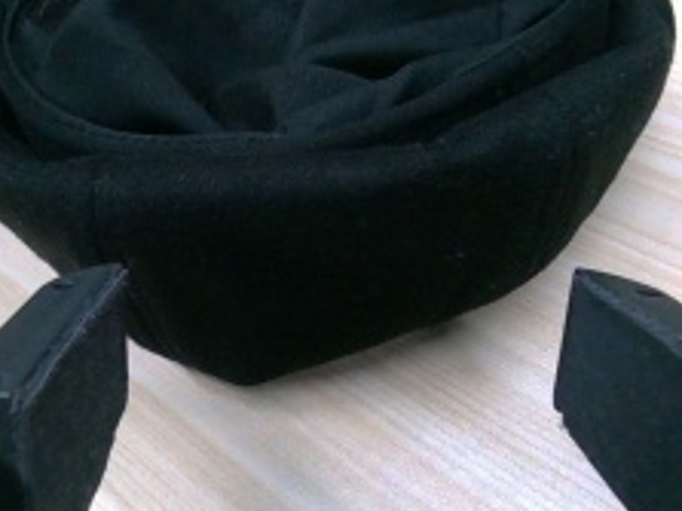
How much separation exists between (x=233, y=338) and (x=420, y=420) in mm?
49

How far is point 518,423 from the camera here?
160mm

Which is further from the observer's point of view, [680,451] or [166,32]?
[166,32]

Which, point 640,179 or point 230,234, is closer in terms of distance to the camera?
point 230,234

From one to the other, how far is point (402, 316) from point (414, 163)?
1.58 inches

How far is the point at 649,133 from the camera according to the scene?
22.5cm

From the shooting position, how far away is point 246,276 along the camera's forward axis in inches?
5.46

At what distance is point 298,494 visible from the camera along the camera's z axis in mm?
149

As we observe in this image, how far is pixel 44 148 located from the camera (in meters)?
0.152

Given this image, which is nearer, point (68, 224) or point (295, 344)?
point (68, 224)

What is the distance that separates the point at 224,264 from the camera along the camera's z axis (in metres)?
0.136

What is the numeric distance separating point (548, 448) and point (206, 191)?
9.7cm

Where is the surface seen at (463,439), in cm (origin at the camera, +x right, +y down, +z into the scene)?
(2.8, 4.3, 15.8)

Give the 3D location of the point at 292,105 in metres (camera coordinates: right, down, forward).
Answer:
(-0.015, -0.045, 0.198)

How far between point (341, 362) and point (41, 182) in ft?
0.284

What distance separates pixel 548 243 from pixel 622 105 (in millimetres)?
34

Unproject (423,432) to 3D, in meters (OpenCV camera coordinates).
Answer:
(0.019, 0.042, 0.159)

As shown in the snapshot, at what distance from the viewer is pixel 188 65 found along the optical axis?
20.6 centimetres

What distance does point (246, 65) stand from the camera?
8.56 inches

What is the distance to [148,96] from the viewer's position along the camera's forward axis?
18.1 centimetres

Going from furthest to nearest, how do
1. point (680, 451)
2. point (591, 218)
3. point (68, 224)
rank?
point (591, 218) → point (68, 224) → point (680, 451)

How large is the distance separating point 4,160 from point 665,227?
0.176m

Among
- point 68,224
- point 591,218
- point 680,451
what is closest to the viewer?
point 680,451
